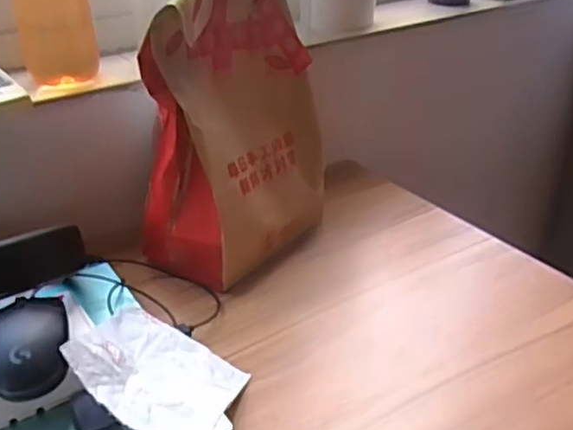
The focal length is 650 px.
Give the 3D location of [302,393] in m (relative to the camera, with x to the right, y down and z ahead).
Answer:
(0.013, 0.141, 0.502)

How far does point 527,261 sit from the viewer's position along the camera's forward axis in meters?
0.651

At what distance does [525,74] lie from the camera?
1010mm

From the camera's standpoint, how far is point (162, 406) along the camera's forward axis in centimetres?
43.6

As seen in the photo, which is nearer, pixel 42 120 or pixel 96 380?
pixel 96 380

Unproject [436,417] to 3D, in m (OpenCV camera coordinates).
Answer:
(0.113, 0.153, 0.480)

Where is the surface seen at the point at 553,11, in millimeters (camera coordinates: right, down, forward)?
(394, -298, 1005)

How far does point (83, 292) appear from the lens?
56.6cm

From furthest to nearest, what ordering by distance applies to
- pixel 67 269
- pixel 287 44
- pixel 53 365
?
1. pixel 287 44
2. pixel 67 269
3. pixel 53 365

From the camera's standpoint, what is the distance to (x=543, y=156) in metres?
1.080

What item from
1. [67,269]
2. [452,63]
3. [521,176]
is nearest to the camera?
[67,269]

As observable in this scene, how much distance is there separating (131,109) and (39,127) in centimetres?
9.7

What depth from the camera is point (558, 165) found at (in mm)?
1103

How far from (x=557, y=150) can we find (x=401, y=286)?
0.596m

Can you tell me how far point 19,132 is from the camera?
0.603 m

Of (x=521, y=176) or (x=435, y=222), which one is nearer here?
(x=435, y=222)

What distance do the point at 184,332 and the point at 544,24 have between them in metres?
0.760

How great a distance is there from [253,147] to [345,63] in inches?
11.95

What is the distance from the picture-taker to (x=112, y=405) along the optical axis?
41.7 centimetres

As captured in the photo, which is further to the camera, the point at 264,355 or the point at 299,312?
the point at 299,312

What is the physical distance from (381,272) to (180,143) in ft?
0.789

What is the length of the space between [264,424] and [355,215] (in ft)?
1.136

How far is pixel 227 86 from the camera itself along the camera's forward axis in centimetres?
62.0
